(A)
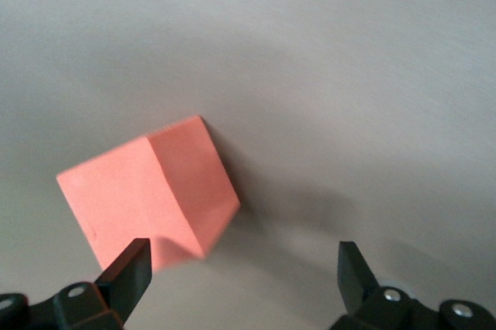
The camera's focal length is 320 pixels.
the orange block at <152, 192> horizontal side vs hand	left
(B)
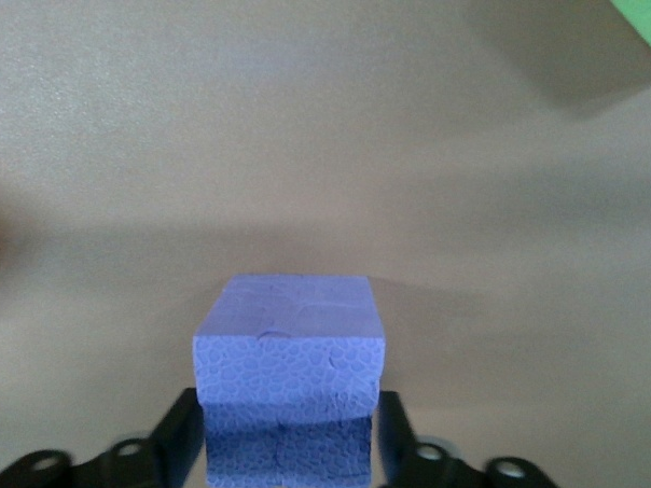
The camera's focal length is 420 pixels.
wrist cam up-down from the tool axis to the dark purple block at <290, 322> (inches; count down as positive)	-1.8
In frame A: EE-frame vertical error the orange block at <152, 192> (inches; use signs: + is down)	-1.5
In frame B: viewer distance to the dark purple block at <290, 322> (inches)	5.2
